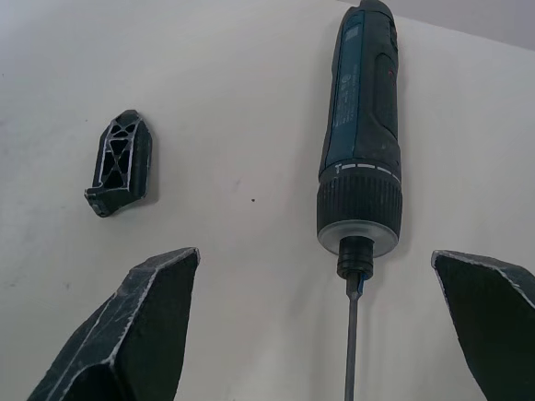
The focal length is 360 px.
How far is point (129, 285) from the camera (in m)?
0.070
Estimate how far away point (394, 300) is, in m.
0.144
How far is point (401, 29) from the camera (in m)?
0.228
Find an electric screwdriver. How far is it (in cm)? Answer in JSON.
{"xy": [359, 194], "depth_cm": 14.8}
